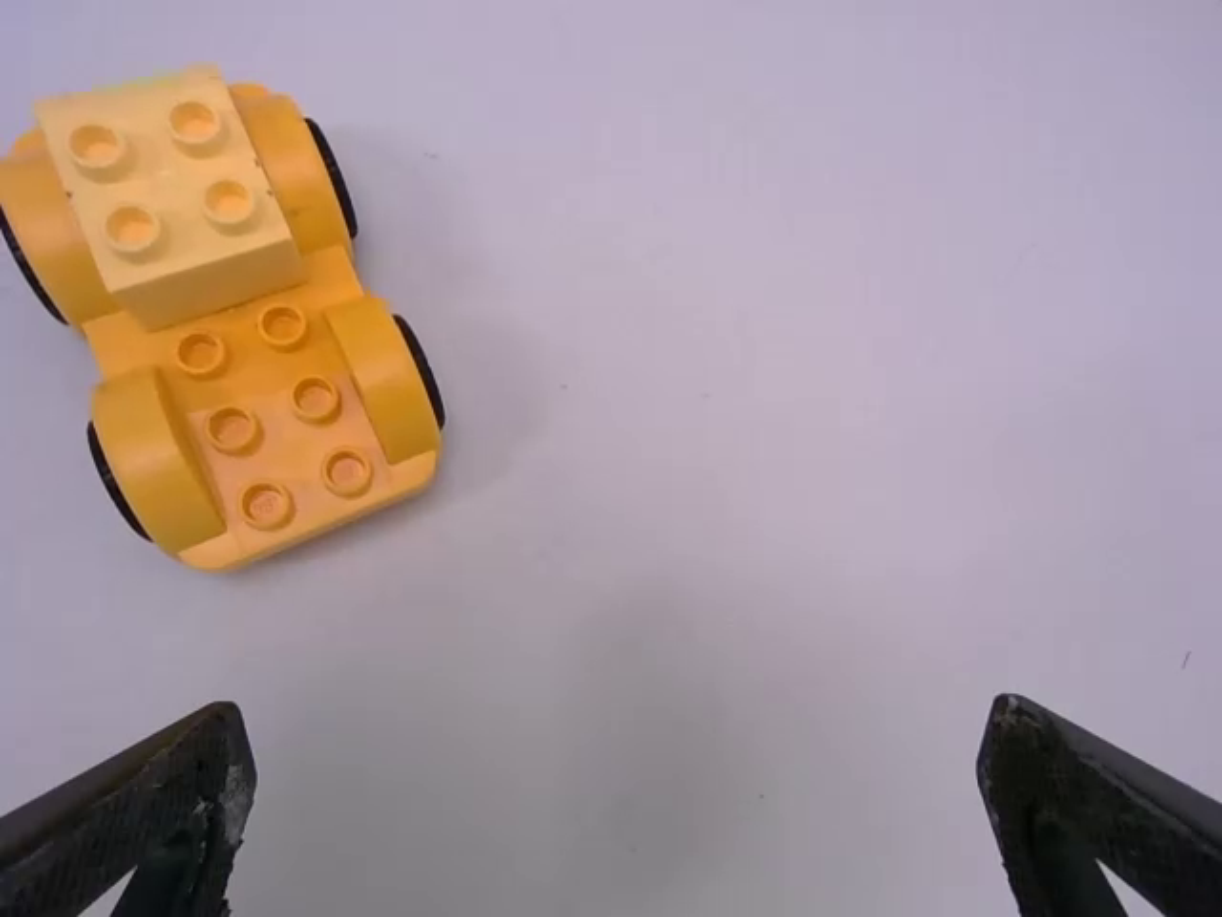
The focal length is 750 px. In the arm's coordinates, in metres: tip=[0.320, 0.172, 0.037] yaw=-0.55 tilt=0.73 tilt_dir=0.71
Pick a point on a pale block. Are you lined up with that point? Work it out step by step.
Pale block: pixel (178, 188)
Going straight down, the gripper lands at: (531, 702)
Error right in the picture: about -0.071 m
Error up in the picture: about 0.091 m
Picture right, in the arm's axes = (cos(yaw), sin(yaw)) = (cos(-0.55), sin(-0.55)) = (0.853, -0.523)
Picture up, in the arm's axes = (-sin(yaw), cos(yaw)) = (0.523, 0.853)
Move = error right * picture right + error up * picture up = -0.071 * (0.853, -0.523) + 0.091 * (0.523, 0.853) = (-0.013, 0.115) m
Goal = tip + move = (0.320, 0.172) + (-0.013, 0.115) = (0.307, 0.287) m
Distance to move = sqrt((-0.013)^2 + 0.115^2) = 0.116 m
Lined up (within 0.02 m)? 0.116 >= 0.02, so no
